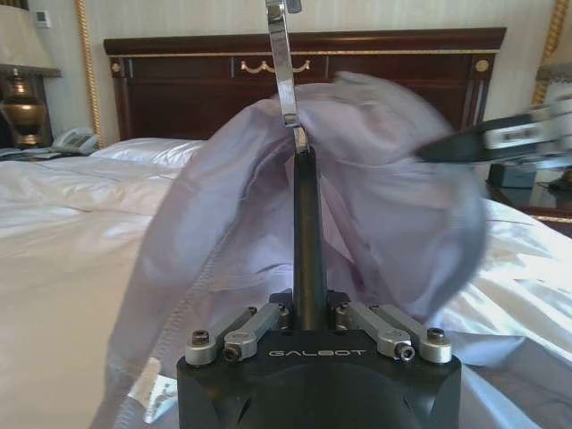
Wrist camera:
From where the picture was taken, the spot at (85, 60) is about 2.06 metres away.
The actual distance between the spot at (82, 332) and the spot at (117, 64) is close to 1.91 metres.
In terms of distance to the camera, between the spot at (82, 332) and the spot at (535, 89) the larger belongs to the spot at (535, 89).
